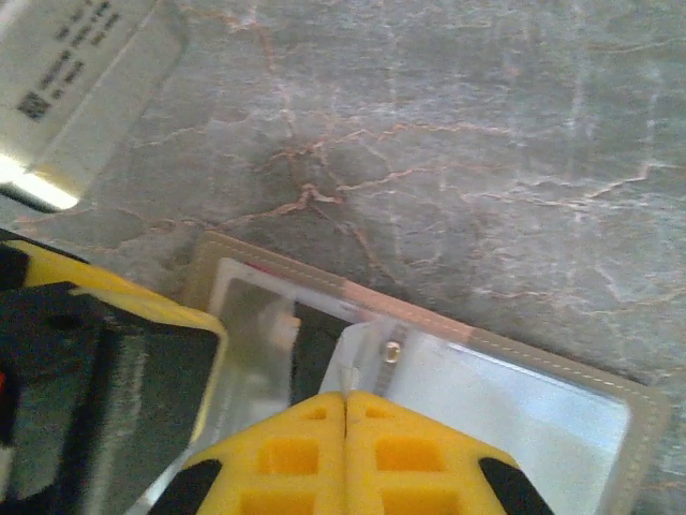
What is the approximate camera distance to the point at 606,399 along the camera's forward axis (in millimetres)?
128

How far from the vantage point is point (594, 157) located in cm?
12.7

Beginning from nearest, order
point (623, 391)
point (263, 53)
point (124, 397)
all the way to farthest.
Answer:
point (124, 397) < point (623, 391) < point (263, 53)

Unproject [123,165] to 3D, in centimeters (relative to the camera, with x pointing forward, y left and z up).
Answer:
(16.3, 8.8, 3.5)

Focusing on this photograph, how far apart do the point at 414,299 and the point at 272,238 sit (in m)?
0.054

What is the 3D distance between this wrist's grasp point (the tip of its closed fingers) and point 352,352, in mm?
45

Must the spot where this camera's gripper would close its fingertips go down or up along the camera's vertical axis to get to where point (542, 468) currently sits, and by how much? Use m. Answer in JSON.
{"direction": "down", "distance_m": 0.033}

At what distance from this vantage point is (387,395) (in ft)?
0.467

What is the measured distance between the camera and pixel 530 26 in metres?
0.131

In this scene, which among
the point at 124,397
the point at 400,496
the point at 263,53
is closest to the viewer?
the point at 400,496

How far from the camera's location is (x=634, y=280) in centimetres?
12.6

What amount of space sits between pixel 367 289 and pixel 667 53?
115 mm

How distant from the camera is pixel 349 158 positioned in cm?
14.4

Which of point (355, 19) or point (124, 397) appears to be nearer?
point (124, 397)

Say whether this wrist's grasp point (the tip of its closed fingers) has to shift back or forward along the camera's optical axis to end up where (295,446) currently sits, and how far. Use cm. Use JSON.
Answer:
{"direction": "back", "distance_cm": 2.2}

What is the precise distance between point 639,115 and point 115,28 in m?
0.138

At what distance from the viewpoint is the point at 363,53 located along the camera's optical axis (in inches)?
5.59

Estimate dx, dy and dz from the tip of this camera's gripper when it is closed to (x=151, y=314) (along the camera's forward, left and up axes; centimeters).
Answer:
(1.0, 4.9, 2.0)

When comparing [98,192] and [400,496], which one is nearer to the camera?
[400,496]

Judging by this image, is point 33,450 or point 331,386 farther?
point 331,386

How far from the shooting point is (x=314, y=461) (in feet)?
0.237

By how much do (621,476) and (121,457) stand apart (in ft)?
0.464

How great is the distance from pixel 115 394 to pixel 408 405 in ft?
0.298

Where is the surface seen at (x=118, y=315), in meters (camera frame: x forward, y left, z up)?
(0.089, 0.049, -0.013)

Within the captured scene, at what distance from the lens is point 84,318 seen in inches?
3.26

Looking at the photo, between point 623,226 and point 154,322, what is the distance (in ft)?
0.440

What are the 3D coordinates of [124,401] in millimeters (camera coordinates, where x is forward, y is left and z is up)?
(89, 48, -32)
